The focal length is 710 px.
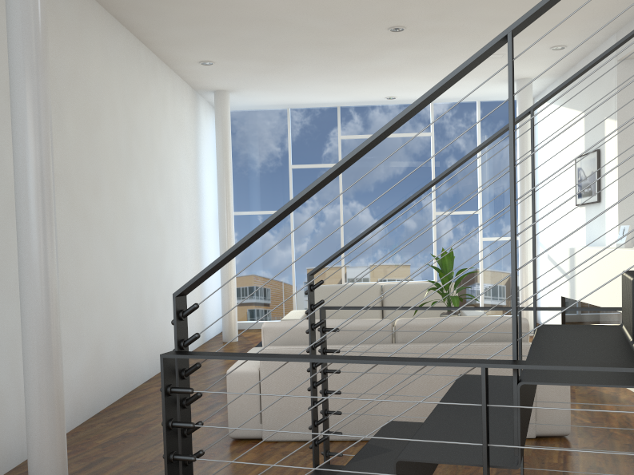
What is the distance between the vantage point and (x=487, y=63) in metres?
6.04

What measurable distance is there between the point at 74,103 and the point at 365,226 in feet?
14.3

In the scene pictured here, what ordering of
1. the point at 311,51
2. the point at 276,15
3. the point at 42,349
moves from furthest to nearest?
1. the point at 311,51
2. the point at 276,15
3. the point at 42,349

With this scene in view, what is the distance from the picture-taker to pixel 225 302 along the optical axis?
6795 millimetres

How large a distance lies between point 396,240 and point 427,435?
6.23 m

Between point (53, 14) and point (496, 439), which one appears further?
point (53, 14)

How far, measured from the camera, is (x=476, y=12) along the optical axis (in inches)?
184

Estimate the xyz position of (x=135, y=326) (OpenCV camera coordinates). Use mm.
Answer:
(-1219, 602, 4747)

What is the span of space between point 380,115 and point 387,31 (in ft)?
8.98

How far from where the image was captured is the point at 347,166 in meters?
1.48

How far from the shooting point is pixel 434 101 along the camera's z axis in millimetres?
7650

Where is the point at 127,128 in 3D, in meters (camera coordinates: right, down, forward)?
(-1.26, -0.72, 4.76)

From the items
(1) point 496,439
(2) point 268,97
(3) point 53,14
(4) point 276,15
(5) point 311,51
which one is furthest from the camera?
(2) point 268,97

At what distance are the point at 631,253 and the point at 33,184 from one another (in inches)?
129

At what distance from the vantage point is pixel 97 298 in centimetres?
410

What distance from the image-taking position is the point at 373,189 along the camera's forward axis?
777 cm

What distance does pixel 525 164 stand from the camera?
6.64 metres

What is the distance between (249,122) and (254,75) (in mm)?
1634

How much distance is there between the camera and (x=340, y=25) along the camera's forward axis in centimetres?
487

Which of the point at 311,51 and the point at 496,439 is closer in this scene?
the point at 496,439

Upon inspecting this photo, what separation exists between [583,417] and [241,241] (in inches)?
108

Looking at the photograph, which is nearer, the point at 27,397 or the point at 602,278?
the point at 27,397

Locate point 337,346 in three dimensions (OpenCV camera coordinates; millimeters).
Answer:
(98, 513, 3299)
